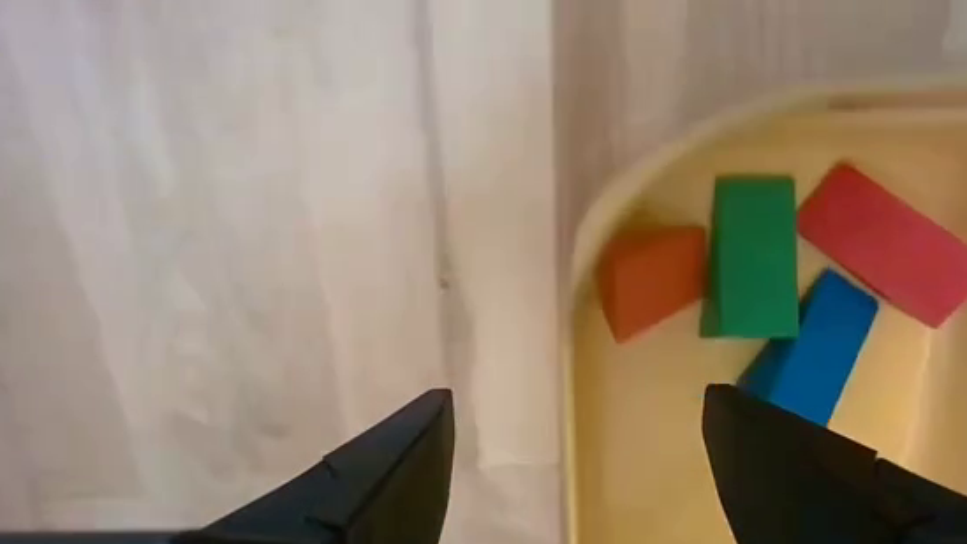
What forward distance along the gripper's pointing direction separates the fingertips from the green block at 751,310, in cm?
10.9
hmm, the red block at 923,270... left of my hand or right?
right
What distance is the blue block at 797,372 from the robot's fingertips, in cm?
15.1
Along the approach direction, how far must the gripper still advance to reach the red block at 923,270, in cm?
11.5
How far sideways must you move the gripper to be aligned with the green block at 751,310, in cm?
right 7.6
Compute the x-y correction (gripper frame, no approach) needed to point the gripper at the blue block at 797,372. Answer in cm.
right 9.8, down 3.9
